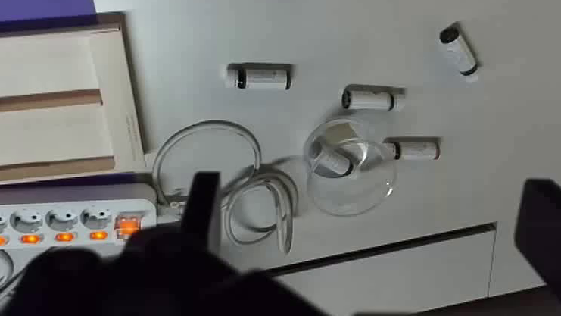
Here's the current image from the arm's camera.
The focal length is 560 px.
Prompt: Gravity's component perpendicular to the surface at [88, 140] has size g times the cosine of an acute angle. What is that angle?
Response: ~0 degrees

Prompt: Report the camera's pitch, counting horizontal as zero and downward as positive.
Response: ~55 degrees

